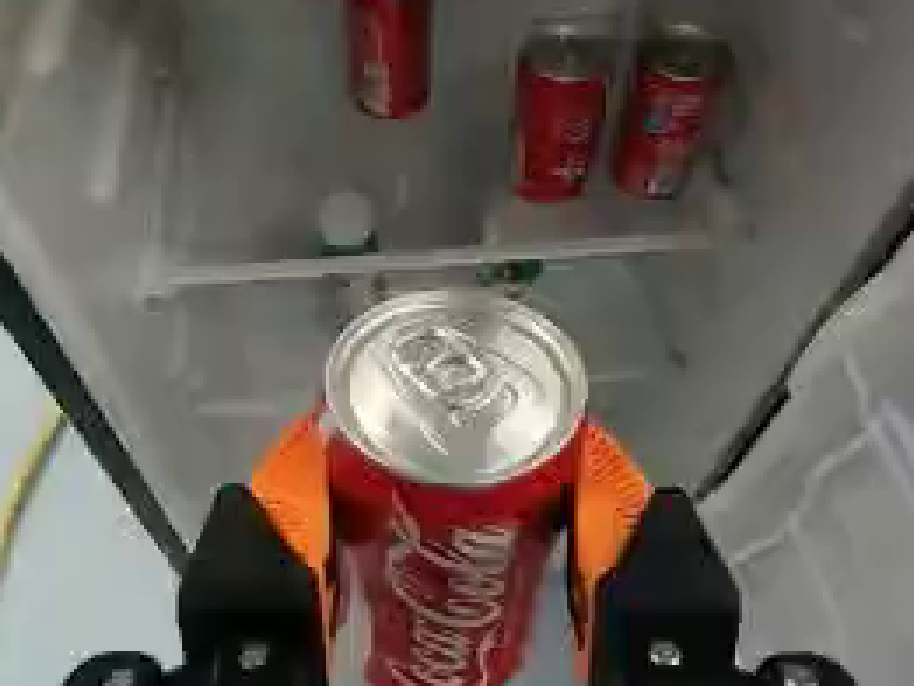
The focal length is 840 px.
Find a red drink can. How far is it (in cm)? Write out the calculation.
Location: (565, 61)
Edges: (562, 26), (562, 197)
Apparent size = 197 - 26 = 171 px
Actual size ≈ 10.5 cm
Depth = focal length * actual size / apparent size = 840 * 10.5 / 171 = 51.6 cm
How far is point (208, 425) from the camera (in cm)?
65.6
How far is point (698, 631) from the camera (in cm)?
12.7
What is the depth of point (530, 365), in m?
0.14
